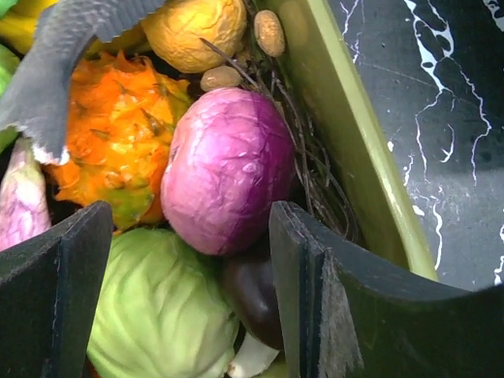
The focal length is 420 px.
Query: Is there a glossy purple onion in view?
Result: Yes.
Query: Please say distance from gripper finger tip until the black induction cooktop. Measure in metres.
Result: I can't tell, because I don't see any black induction cooktop.
